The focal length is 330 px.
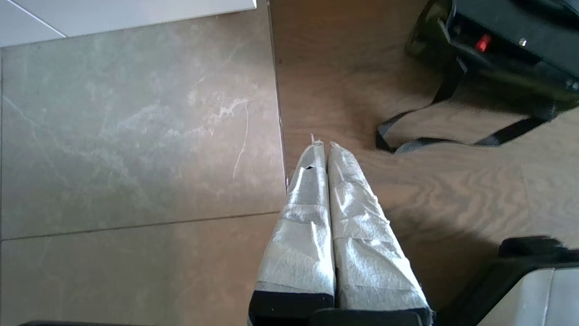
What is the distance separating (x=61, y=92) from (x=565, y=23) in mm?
940

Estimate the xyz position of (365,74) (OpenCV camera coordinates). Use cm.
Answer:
(15.5, -17.9, 65.5)

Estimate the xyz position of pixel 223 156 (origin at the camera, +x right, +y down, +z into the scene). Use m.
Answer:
(-0.130, -0.012, 0.658)

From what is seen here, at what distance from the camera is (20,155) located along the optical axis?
71.6 centimetres

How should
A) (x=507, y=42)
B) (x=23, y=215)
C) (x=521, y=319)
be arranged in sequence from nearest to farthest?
1. (x=521, y=319)
2. (x=507, y=42)
3. (x=23, y=215)

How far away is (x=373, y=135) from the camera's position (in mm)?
636

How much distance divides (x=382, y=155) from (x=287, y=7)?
0.37 m

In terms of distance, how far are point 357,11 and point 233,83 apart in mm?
298

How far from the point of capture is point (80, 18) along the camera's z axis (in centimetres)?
55.7

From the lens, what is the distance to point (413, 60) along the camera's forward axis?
0.65 metres

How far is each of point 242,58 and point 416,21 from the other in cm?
35.6

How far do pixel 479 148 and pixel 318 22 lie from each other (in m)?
0.41

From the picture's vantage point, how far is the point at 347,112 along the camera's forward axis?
0.65m

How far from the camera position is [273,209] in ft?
2.07

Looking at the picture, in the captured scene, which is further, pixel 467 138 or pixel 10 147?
pixel 10 147

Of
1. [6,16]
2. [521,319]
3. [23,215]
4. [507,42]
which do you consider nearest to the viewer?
[521,319]

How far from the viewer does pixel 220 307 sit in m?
0.61

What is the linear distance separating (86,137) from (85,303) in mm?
343

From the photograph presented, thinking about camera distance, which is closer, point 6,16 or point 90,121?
point 6,16

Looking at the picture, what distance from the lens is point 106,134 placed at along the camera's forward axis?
2.269 feet

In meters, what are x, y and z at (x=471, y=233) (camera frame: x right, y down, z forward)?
(0.341, 0.132, 0.593)

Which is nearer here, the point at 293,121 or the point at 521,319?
the point at 521,319

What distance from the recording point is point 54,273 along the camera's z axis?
0.68m
